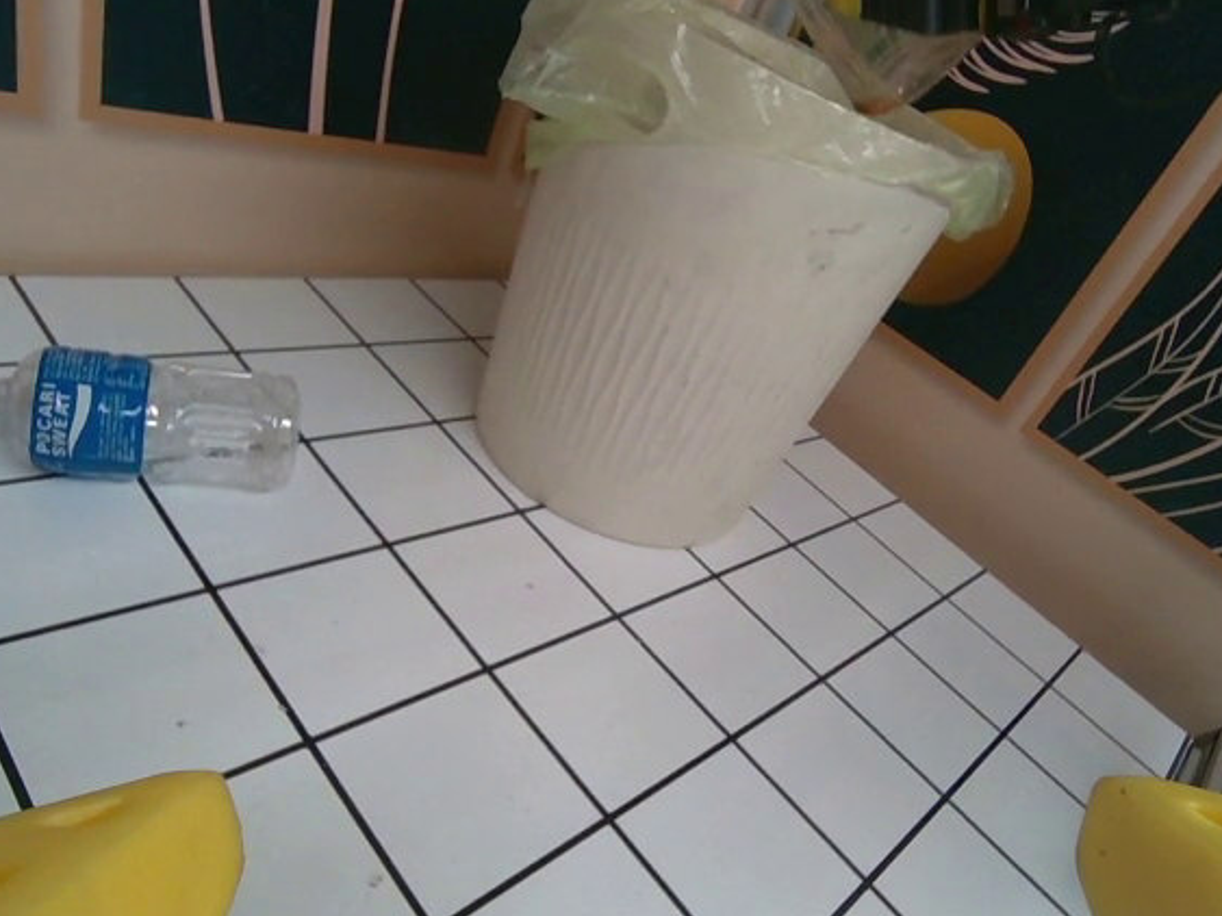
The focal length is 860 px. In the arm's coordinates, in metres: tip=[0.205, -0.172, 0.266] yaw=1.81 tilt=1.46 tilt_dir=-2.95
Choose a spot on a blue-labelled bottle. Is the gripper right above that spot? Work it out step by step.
Blue-labelled bottle: pixel (83, 413)
Where the gripper would land: below the image
Error right in the image ≈ -0.210 m
Error up in the image ≈ 0.301 m
Image right, in the arm's axes = (cos(yaw), sin(yaw)) = (cos(1.81), sin(1.81)) = (-0.237, 0.972)
Image up, in the arm's axes = (-sin(yaw), cos(yaw)) = (-0.972, -0.237)
Move = error right · image right + error up · image up = -0.210 · (-0.237, 0.972) + 0.301 · (-0.972, -0.237) = (-0.243, -0.275) m
New position = tip + move = (0.205, -0.172) + (-0.243, -0.275) = (-0.038, -0.447) m
Distance to move = √((-0.243)² + (-0.275)²) = 0.367 m
Lined up (within 0.02 m)? 0.367 ≥ 0.02, so no
